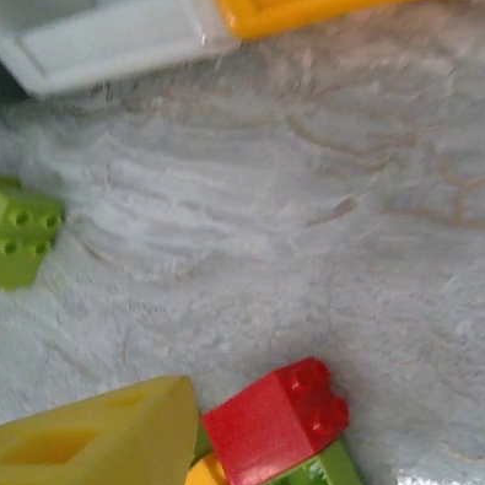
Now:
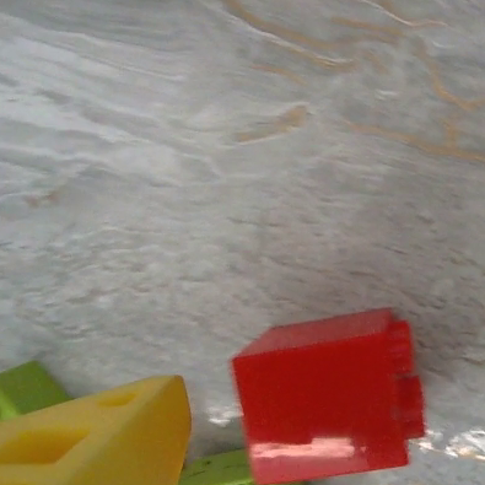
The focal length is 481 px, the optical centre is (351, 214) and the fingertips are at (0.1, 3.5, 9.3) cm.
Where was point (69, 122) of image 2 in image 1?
[200, 221]
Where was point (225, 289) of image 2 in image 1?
[305, 334]
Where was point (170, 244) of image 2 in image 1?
[267, 303]
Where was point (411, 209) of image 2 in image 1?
[434, 267]
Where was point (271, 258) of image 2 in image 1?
[336, 310]
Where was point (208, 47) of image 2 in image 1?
[286, 162]
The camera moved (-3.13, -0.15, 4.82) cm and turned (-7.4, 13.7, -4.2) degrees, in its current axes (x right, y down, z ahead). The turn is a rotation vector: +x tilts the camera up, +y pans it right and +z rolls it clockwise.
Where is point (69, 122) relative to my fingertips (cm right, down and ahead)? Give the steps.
In image 1: (200, 221)
Lens distortion: small, but the point shifts too little to triangulate reliably
Depth by eye ~ 15.5 cm
Right of the camera = (x - centre x) * depth / focal length = (69 - 351) * 15.5 / 481 = -9.1 cm
Down from the camera = (y - centre y) * depth / focal length = (122 - 214) * 15.5 / 481 = -3.0 cm
From the fingertips = (right, down, depth) - fingertips = (-9.1, -3.0, 15.5) - (0.1, 3.5, 9.3) = (-9.2, -6.5, 6.2) cm
Would closing now pinch that exact spot? no
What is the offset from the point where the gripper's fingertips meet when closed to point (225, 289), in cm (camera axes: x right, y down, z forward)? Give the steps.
In image 1: (305, 334)
Lens distortion: small
With the camera's turn undone = (305, 334) rotated by (7.4, -13.7, 4.2) degrees = (180, 266)
Parallax in x = 180 - 225 = -45 px
Pixels from centre = 180 - 351 = -171 px
Depth = (focal length * move right - pixels from centre * move ahead) / parallax = (481 * (-3.13) - (-171) * 4.82) / (-45) = (-1505.53 - (-824.22)) / (-45) = -681.31 / (-45) = 15.1 cm
Right of the camera = (x - centre x) * depth / focal length = (225 - 351) * 15.1 / 481 = -4.0 cm
Down from the camera = (y - centre y) * depth / focal length = (289 - 214) * 15.1 / 481 = 2.4 cm
From the fingertips = (right, down, depth) - fingertips = (-4.0, 2.4, 15.1) - (0.1, 3.5, 9.3) = (-4.1, -1.1, 5.8) cm
Would closing now pinch that exact spot? no
